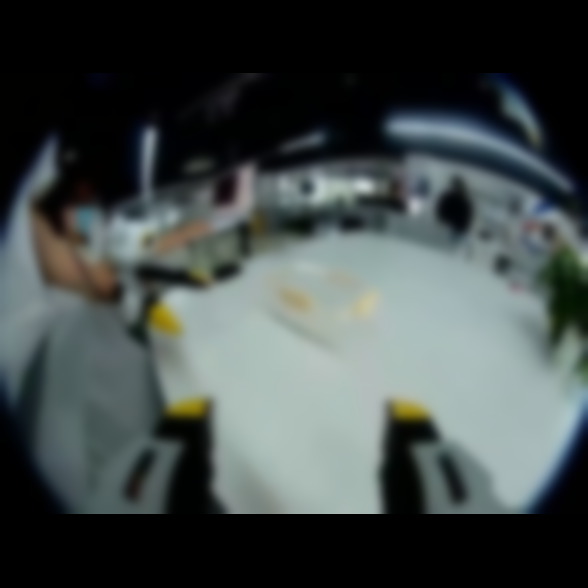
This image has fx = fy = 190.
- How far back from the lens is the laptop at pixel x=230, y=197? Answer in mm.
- 707 millimetres.
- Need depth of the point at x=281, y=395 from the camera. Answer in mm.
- 217 millimetres.
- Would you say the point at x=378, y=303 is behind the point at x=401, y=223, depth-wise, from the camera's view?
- Nope.
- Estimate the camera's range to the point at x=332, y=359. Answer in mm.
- 265 millimetres.
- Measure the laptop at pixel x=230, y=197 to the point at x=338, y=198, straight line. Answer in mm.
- 5358 millimetres.
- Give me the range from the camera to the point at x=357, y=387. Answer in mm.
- 218 millimetres.
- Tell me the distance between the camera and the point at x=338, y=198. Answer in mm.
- 5009 millimetres.
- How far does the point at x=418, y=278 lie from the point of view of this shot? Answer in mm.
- 493 millimetres.
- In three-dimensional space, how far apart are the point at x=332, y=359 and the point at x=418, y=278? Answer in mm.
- 423 millimetres.
